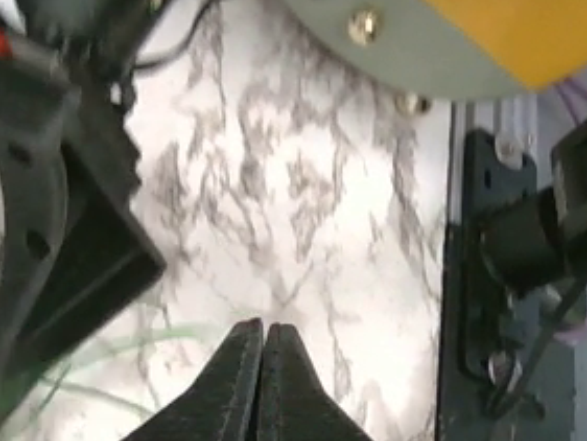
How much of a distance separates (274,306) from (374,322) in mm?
75

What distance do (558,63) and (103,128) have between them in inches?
14.58

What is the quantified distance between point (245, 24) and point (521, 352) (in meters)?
0.291

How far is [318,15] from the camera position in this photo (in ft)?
1.731

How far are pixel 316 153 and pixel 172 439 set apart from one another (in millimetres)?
449

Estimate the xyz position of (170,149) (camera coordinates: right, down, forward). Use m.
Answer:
(-0.070, -0.040, 0.469)

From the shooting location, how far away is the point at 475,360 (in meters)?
0.541

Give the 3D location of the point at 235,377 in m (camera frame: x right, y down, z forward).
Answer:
(-0.008, 0.022, 0.113)

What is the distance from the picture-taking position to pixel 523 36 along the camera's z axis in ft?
1.622

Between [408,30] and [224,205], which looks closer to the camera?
[224,205]

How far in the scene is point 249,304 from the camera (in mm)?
462

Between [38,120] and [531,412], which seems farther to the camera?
[531,412]

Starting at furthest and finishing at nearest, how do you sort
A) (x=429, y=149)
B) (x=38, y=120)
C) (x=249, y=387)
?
(x=429, y=149), (x=38, y=120), (x=249, y=387)

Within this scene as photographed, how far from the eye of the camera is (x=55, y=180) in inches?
7.88

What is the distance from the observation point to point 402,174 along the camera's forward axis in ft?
1.880

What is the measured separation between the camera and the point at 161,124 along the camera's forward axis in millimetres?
471

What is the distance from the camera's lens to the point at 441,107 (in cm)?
62.5

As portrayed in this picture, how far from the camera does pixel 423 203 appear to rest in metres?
0.574

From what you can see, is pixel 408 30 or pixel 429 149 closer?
pixel 408 30

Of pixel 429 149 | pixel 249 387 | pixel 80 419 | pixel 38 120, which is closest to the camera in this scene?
pixel 249 387

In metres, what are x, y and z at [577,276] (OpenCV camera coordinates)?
(0.179, 0.036, 0.513)

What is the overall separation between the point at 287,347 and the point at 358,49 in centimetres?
43.3

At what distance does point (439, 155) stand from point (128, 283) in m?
0.381
